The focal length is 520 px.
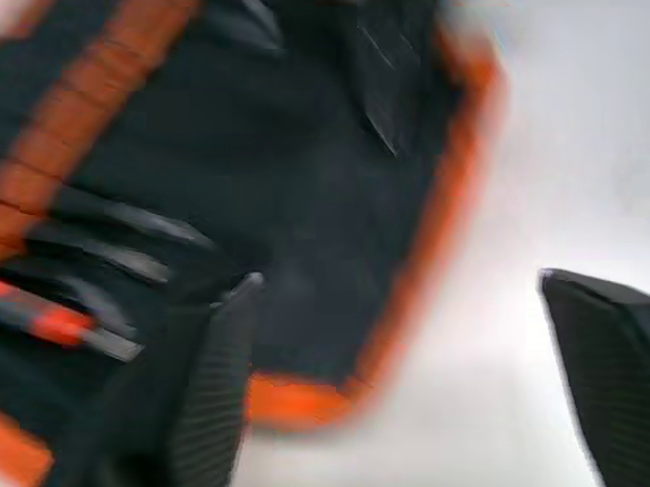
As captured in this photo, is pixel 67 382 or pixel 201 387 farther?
pixel 67 382

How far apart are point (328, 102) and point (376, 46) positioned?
0.96 inches

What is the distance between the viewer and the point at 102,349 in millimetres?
142

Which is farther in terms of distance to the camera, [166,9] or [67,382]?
[166,9]

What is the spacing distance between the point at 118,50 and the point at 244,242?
0.101m

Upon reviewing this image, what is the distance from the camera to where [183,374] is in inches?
2.44

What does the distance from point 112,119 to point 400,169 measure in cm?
10.5

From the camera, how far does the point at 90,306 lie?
0.151m

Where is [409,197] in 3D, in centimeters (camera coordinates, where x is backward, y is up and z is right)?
(-16.0, 1.4, 2.6)

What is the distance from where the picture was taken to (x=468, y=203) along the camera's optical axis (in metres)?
0.157

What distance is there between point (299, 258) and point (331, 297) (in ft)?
0.053

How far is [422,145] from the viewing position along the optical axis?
0.168 metres

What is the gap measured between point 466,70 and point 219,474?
15.2 cm

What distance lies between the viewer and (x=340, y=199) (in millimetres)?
163

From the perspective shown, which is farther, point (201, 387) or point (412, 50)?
point (412, 50)

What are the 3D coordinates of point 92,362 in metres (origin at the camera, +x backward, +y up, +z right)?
(-0.141, -0.031, -0.061)

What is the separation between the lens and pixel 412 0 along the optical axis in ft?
0.568

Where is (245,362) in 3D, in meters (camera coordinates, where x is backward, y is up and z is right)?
(-0.087, -0.019, -0.013)

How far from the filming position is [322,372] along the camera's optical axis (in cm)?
13.9

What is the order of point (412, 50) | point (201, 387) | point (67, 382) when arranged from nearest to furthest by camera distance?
point (201, 387) < point (67, 382) < point (412, 50)

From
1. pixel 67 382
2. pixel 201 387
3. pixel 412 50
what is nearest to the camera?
pixel 201 387

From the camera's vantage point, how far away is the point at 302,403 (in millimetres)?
135

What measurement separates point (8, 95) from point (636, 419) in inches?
8.48
